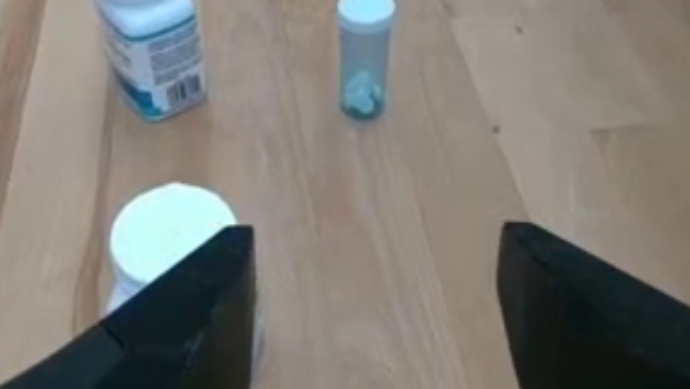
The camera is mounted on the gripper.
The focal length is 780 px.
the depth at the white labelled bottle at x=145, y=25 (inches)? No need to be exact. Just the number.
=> 14
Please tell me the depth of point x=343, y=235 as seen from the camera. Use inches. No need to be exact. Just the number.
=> 14
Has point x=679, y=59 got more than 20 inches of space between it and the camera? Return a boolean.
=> False
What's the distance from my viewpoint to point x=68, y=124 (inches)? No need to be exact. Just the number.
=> 15
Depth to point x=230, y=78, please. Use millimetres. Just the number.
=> 412
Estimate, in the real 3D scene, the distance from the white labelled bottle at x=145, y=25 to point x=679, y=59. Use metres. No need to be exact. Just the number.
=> 0.28
